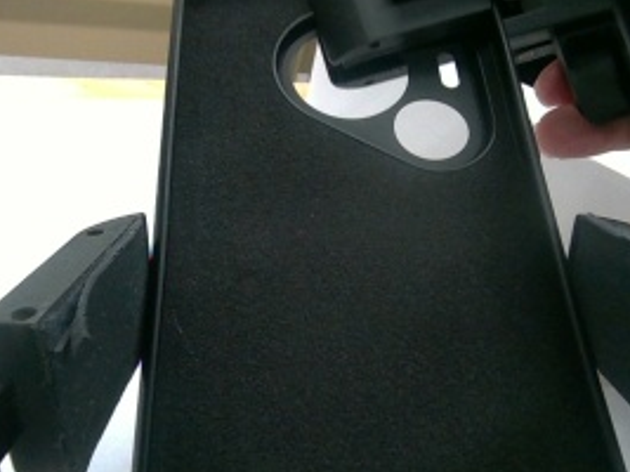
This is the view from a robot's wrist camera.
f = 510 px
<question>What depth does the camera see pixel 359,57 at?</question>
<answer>0.118 m.</answer>
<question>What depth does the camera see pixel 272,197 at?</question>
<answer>0.096 m.</answer>
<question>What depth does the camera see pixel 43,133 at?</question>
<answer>0.312 m.</answer>
